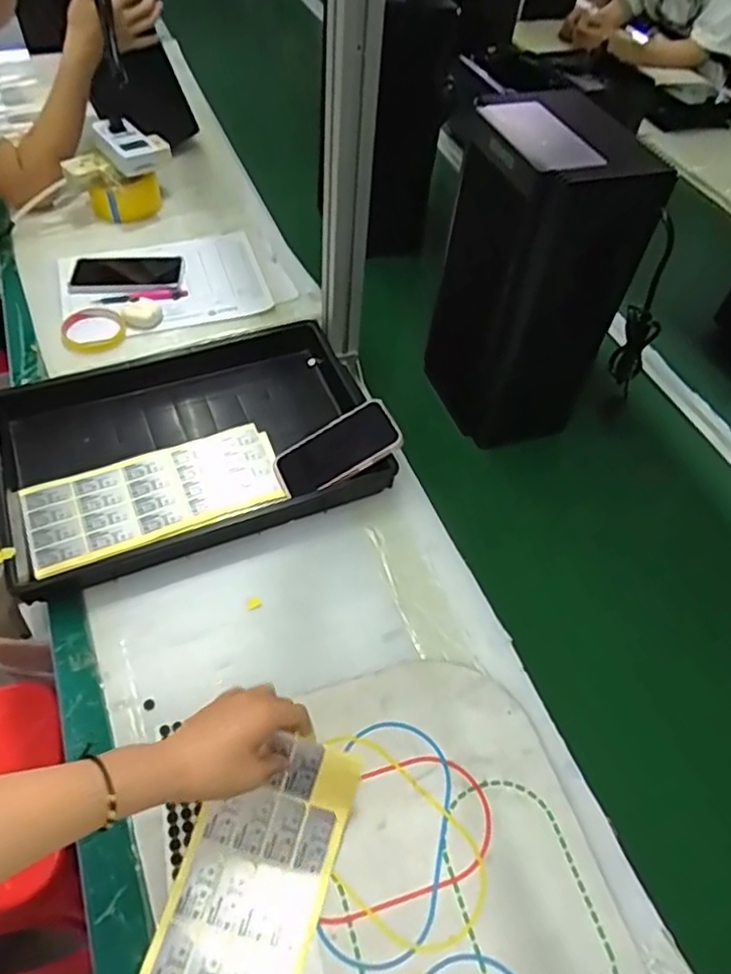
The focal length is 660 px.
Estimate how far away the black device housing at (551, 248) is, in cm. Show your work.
Edges: (602, 108), (460, 432)
Physical size parallel to the image plane ≈ 41.1 cm
Size in pixels = √((602 - 460)² + (432 - 108)²) = 354 px
Distance = focal length × physical size / size in pixels = 660 × 41.1 / 354 = 76.6 cm
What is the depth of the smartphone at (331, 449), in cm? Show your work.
Edges: (283, 485), (393, 420)
Physical size parallel to the image plane ≈ 15.0 cm
Size in pixels = √((393 - 283)² + (485 - 420)²) = 128 px
Distance = focal length × physical size / size in pixels = 660 × 15.0 / 128 = 77.3 cm
